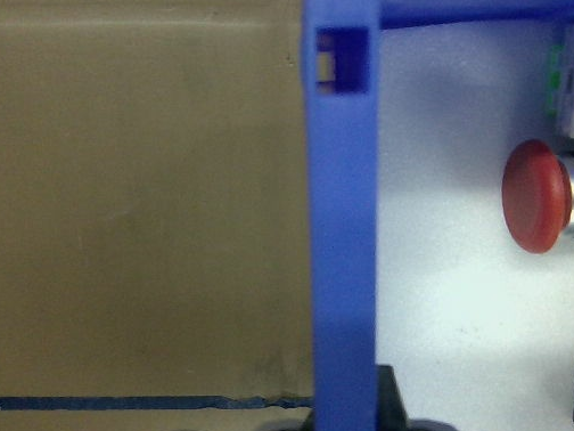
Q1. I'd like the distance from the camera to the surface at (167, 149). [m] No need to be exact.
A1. 0.31 m

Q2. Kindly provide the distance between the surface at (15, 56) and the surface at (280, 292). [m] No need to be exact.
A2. 0.20 m

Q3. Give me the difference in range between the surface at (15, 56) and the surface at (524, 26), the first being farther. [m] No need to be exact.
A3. 0.04 m

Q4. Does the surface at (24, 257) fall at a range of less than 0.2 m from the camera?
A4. No

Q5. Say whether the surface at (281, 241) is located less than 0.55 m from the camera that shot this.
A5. Yes

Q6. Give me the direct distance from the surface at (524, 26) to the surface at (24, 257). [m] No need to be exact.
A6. 0.31 m

